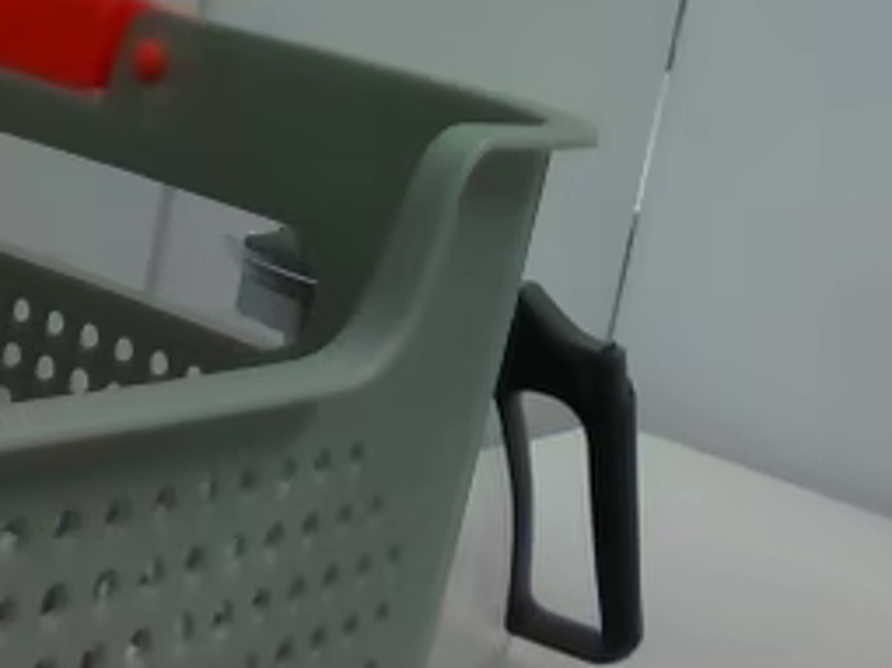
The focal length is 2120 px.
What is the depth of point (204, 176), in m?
0.452
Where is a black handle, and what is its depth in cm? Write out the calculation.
Location: (554, 354)
Endpoints: (563, 315), (575, 654)
Apparent size = √((575 - 563)² + (654 - 315)²) = 339 px
Physical size ≈ 10.0 cm
Depth = focal length · physical size / apparent size = 2120 · 10.0 / 339 = 62.5 cm
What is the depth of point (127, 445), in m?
0.277
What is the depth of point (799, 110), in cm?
97.5
